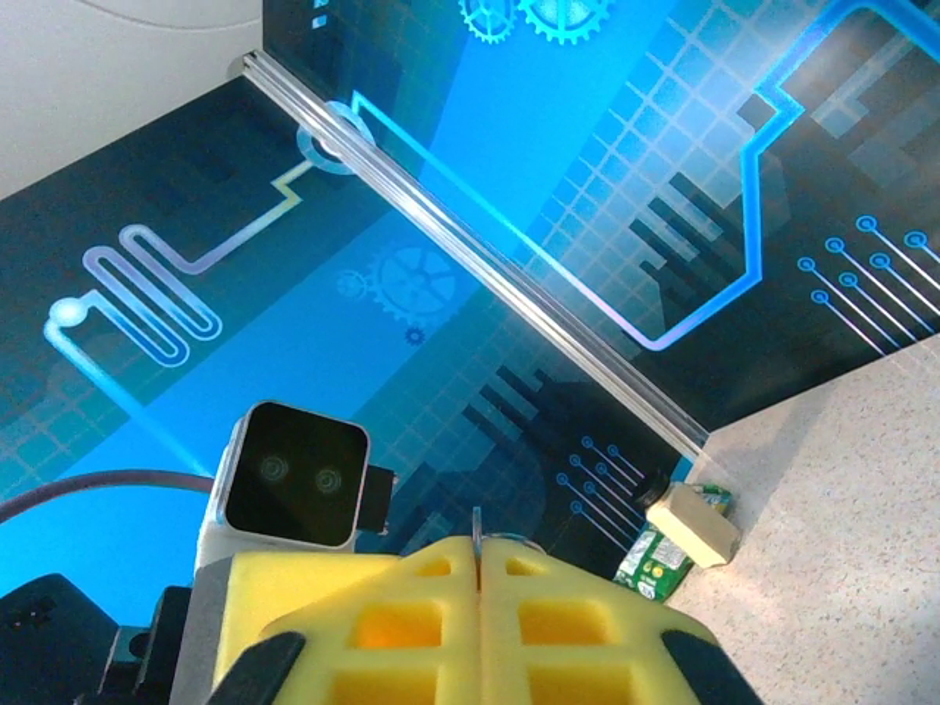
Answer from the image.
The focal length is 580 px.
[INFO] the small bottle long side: 110 mm
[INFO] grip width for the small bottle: 52 mm
